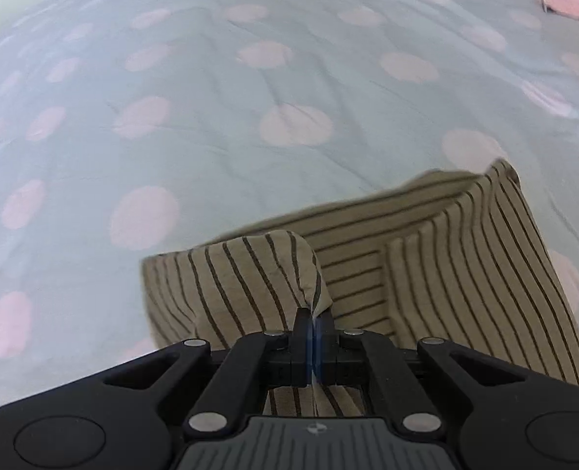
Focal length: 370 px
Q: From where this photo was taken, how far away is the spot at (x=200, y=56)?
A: 16.6 in
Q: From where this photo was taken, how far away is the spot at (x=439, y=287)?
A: 8.5 in
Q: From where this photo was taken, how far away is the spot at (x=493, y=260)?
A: 8.7 in
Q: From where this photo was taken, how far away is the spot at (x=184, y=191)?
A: 12.3 in
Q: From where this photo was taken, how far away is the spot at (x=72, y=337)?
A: 9.9 in
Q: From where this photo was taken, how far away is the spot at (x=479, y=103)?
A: 13.5 in
